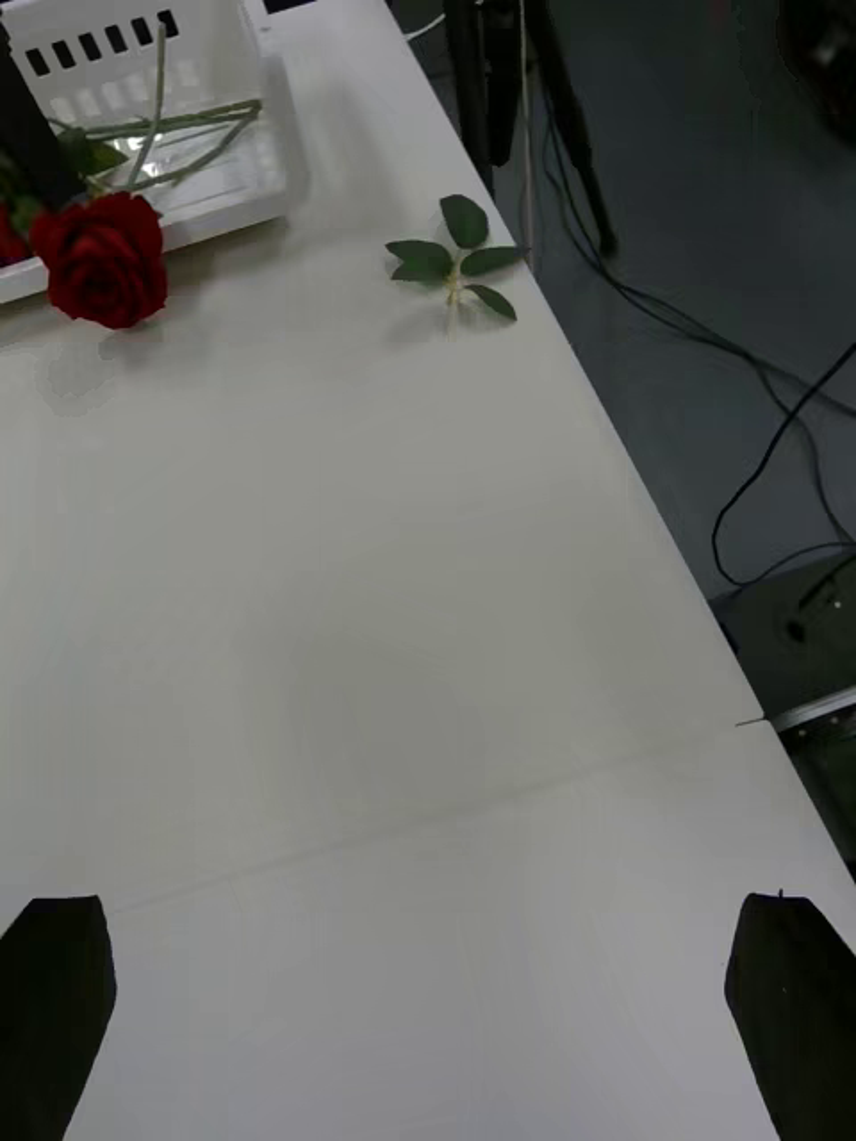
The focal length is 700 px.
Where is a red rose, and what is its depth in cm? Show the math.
Pixel: (111, 259)
Opposite edges: (48, 281), (161, 248)
Size in the image = √((161 − 48)² + (281 − 248)²) = 118 px
Actual size ≈ 8.2 cm
Distance from the camera = focal length × actual size ÷ size in the image = 700 × 8.2 ÷ 118 = 48.6 cm
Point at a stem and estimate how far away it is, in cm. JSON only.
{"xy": [161, 29], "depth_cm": 63.1}
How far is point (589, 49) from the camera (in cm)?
205.8
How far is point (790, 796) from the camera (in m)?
0.320
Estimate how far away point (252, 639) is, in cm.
39.6
